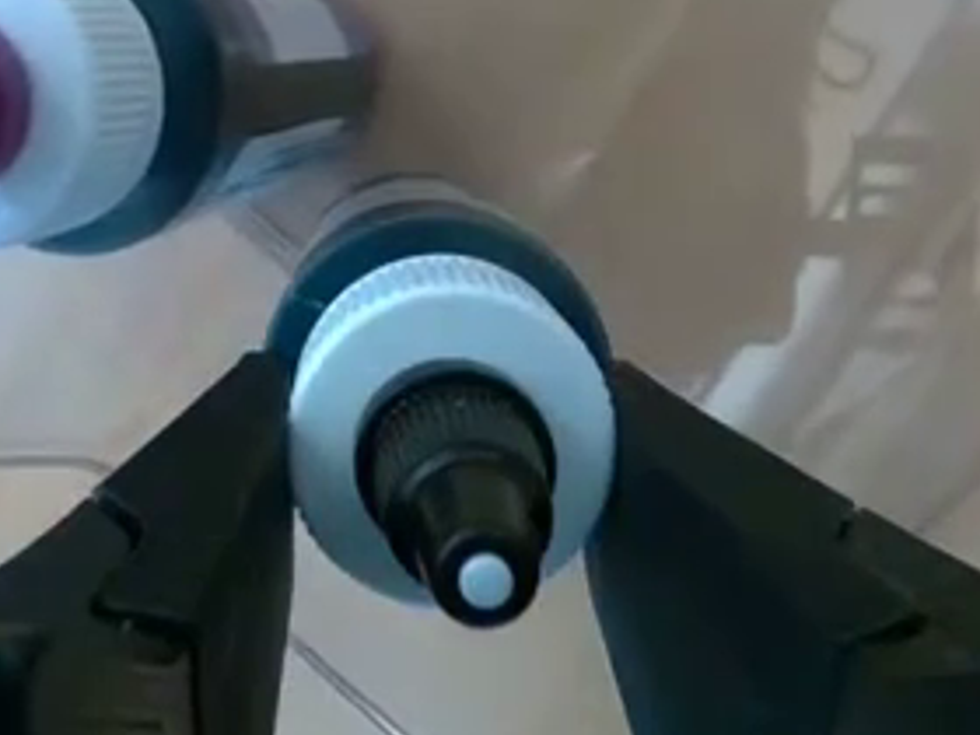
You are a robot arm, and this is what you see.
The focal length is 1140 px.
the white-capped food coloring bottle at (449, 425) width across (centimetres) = 3.3
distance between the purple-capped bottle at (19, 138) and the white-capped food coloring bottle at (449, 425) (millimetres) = 41
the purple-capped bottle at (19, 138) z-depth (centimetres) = 9.1
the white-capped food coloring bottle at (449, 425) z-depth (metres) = 0.084
